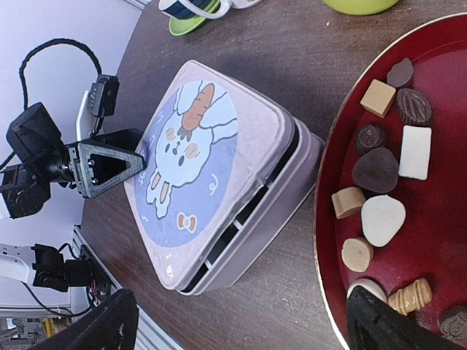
1. Suppose two copies of the white block at (414, 163) slid sideways at the same speed in opposite directions. Which way, left or right, is the one that exits the photo last going?
Left
2. To centre the white block at (414, 163) in the frame, would a right or left pan of the camera help?
Right
